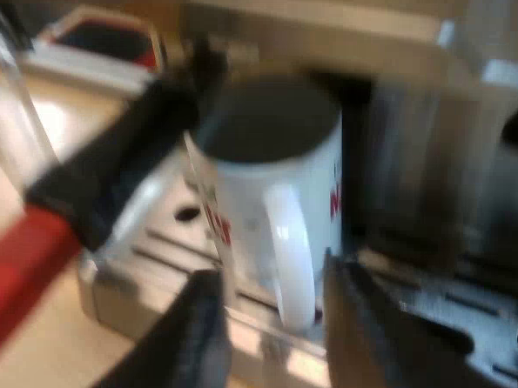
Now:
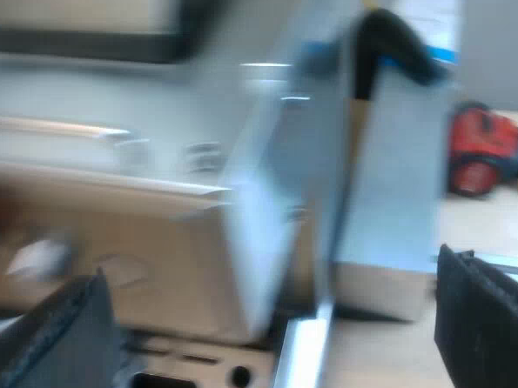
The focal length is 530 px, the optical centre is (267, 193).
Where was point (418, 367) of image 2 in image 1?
out of view
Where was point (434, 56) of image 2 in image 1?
out of view
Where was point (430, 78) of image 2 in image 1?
out of view
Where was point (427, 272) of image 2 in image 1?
out of view
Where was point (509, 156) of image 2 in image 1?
out of view
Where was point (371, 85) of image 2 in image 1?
out of view
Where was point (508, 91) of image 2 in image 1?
out of view
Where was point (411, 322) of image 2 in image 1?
out of view
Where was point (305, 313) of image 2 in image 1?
out of view
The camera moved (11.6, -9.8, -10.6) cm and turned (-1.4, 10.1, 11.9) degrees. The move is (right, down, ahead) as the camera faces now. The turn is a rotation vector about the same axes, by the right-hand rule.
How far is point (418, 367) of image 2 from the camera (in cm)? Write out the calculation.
Same point in image 1: out of view, so can't triangulate
Depth by eye ≈ 44.9 cm
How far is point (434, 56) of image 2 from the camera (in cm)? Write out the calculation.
Same point in image 1: out of view, so can't triangulate
Depth by eye ≈ 58.9 cm
